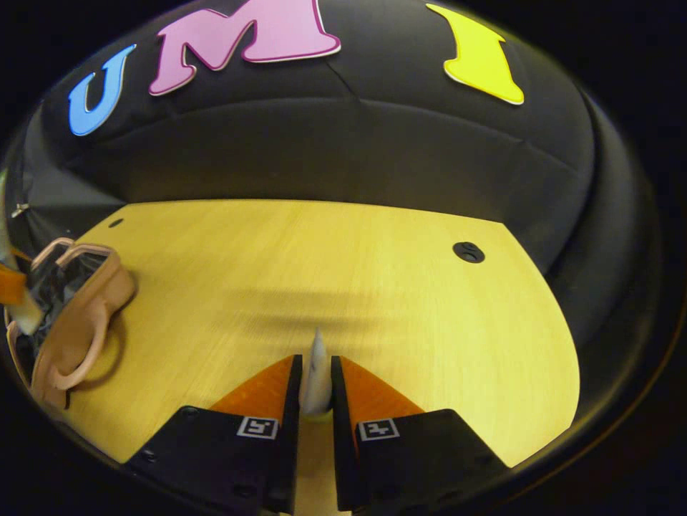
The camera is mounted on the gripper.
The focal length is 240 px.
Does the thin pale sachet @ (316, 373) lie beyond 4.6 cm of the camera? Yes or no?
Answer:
Yes
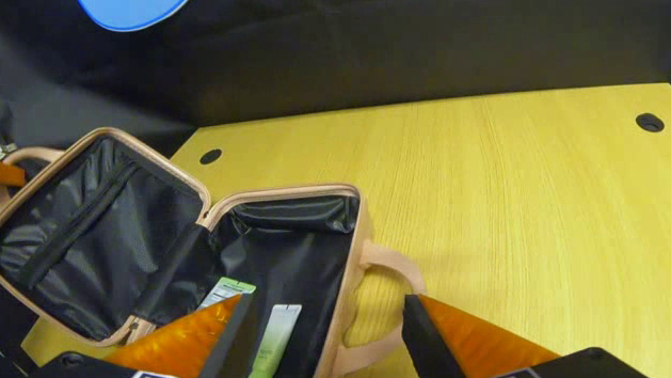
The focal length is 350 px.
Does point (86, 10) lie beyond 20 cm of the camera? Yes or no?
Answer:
Yes
